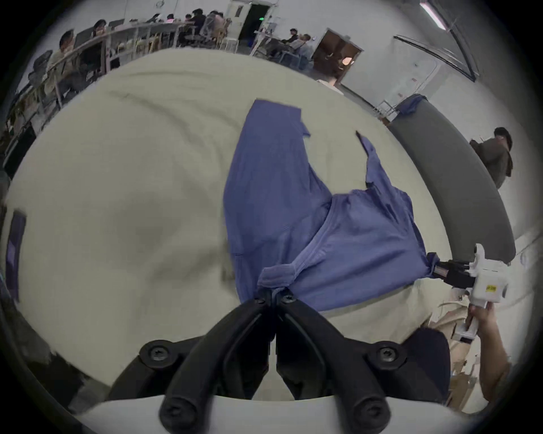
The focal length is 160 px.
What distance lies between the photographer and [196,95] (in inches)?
11.44

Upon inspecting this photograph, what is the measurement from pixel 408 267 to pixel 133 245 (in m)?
0.487

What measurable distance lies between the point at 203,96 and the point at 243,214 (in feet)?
1.093

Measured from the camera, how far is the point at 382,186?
389mm

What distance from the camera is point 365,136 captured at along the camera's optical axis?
577mm

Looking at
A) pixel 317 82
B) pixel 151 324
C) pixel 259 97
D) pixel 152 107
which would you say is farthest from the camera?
pixel 317 82

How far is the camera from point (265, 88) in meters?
0.435

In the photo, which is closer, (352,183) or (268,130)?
(268,130)

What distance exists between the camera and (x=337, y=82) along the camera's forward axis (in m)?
4.810

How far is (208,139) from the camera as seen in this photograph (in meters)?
0.239

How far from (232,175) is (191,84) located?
360 millimetres

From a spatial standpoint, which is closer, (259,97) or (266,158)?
(266,158)

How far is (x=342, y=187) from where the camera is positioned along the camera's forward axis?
315mm

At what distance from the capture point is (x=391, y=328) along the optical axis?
21.2 cm

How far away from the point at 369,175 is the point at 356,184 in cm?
9.8

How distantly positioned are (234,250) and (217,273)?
33 mm

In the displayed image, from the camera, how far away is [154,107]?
0.229 m

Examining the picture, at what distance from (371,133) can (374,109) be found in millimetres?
8360

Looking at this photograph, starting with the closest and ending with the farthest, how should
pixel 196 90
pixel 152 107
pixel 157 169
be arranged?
1. pixel 157 169
2. pixel 152 107
3. pixel 196 90

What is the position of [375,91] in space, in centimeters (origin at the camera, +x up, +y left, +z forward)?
(579.7, -476.1, 488.8)

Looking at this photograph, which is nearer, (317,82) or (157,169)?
(157,169)

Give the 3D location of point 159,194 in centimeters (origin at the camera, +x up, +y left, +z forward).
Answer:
(2.9, 14.3, 17.1)

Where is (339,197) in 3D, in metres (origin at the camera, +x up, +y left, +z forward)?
(0.038, -0.128, 0.286)
